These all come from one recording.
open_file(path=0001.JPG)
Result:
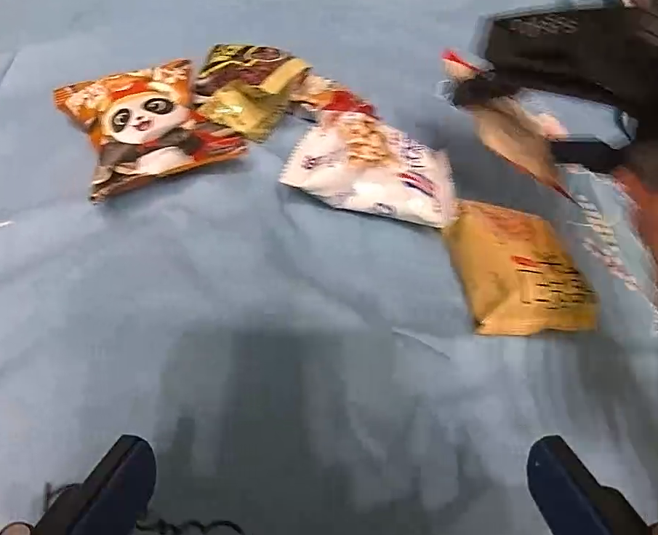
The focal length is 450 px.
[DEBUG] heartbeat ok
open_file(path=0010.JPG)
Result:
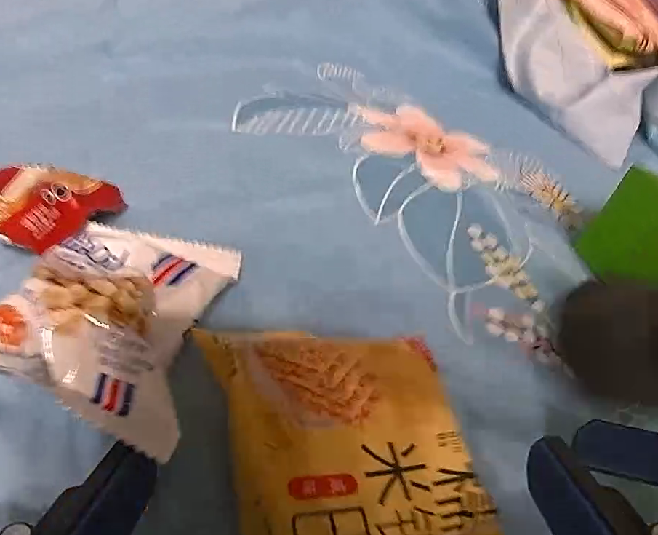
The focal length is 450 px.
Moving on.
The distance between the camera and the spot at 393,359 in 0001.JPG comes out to 0.175 m.
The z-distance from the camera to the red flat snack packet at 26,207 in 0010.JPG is 0.147 m.
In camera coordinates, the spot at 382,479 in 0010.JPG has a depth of 0.098 m.
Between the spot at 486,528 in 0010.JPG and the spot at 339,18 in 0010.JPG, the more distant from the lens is the spot at 339,18 in 0010.JPG.
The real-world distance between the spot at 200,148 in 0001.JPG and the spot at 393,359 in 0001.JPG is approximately 0.127 m.
